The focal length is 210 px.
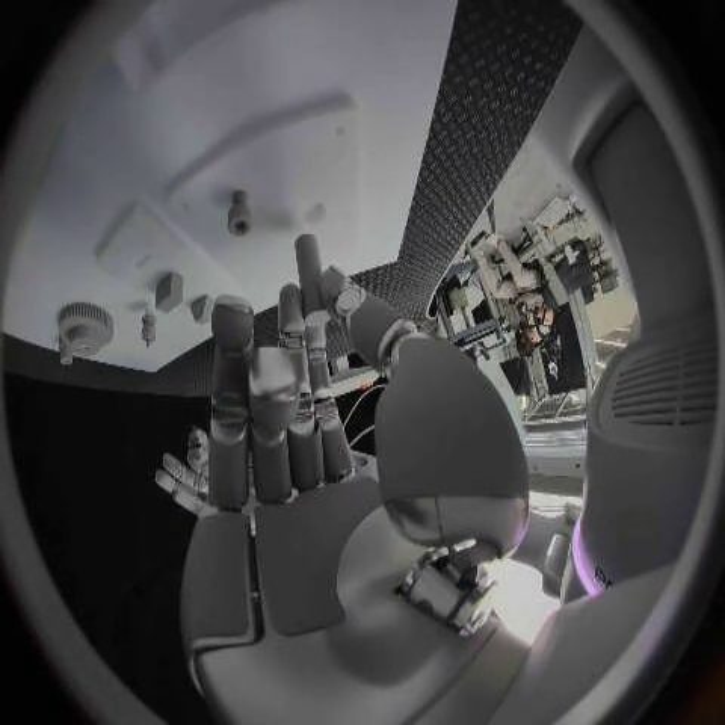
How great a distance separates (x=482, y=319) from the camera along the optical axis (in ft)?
3.941

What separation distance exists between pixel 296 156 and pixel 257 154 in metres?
0.021

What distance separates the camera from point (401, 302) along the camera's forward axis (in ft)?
1.218

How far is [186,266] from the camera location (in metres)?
0.112

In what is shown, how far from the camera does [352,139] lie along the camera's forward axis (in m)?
0.088

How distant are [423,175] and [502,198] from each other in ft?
5.490

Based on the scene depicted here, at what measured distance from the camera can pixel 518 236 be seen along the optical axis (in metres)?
1.600

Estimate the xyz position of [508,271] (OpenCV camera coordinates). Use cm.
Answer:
(180.0, -86.4, 193.4)

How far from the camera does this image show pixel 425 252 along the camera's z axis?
24.0cm

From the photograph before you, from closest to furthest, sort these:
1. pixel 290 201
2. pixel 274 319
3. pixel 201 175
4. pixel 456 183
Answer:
pixel 201 175 → pixel 290 201 → pixel 456 183 → pixel 274 319

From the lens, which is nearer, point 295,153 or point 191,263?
point 295,153

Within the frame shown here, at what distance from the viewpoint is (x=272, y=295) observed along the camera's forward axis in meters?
0.202

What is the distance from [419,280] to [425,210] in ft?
0.469

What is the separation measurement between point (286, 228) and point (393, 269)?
0.535 ft

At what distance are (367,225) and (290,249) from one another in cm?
6.8

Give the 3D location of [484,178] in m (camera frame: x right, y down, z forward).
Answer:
(0.120, -0.139, 0.140)

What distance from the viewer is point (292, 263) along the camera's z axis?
16.8 centimetres

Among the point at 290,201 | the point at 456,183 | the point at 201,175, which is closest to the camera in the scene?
the point at 201,175

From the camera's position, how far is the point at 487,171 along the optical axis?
0.432 feet

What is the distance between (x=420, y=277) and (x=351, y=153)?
0.229 m

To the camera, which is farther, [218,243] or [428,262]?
[428,262]

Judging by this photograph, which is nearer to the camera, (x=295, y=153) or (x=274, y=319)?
(x=295, y=153)

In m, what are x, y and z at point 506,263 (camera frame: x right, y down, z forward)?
(1.508, -0.792, 1.629)
